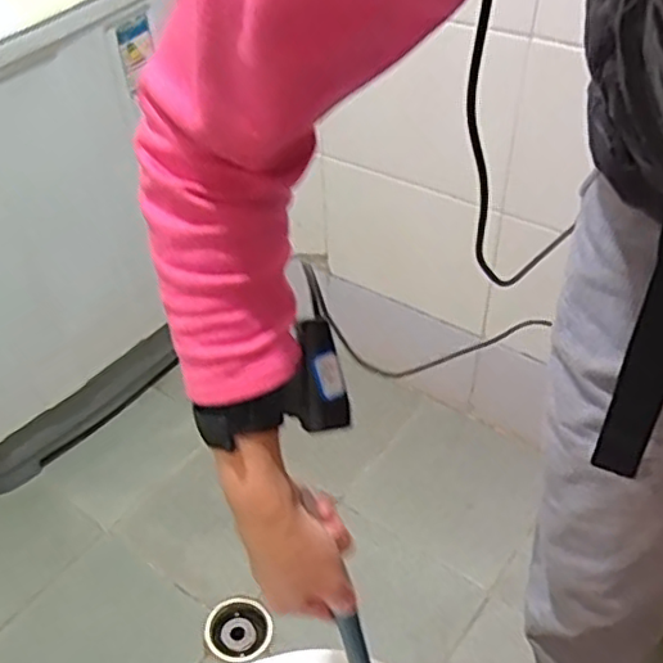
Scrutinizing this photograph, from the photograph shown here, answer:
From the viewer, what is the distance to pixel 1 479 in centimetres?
134.1

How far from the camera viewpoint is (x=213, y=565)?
1238mm

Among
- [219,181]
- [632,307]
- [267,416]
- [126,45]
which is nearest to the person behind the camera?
[219,181]

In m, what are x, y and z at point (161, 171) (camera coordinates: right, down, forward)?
(-0.083, -0.075, 0.354)

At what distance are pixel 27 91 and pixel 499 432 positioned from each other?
0.998m

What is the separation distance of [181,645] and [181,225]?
987mm

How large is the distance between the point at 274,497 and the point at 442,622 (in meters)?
0.880

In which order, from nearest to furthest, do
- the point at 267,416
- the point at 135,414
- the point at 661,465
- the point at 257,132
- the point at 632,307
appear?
the point at 257,132
the point at 267,416
the point at 632,307
the point at 661,465
the point at 135,414

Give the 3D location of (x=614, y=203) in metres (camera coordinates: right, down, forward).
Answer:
(0.184, -0.081, 0.516)

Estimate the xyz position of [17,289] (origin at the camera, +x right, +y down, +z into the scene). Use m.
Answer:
(-0.573, -0.072, 1.293)

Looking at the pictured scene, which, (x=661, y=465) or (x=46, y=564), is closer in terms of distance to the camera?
(x=661, y=465)

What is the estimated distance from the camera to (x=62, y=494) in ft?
4.492

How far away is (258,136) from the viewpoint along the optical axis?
12.71 inches

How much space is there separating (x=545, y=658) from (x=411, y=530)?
0.457 m

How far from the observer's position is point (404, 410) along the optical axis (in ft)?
4.755

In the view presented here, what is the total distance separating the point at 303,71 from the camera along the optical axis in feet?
0.957

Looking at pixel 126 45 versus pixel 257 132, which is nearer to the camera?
pixel 257 132

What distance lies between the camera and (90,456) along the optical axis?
4.716ft

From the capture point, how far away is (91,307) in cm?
144.0

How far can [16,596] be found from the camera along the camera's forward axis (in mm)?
1204

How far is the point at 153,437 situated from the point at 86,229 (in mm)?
438

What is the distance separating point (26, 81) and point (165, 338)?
59.2cm

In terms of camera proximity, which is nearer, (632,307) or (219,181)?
(219,181)
